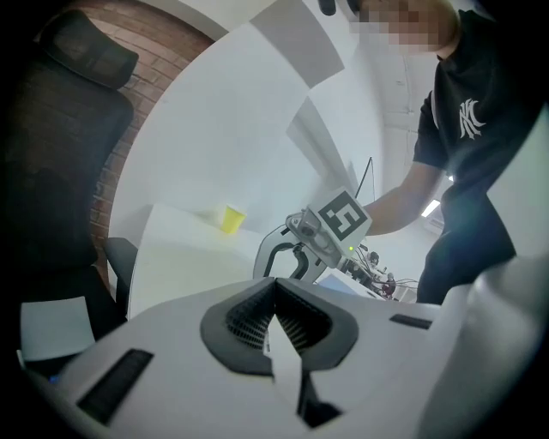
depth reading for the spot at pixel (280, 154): 715 mm
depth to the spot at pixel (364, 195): 1161 mm
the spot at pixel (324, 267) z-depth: 186 mm
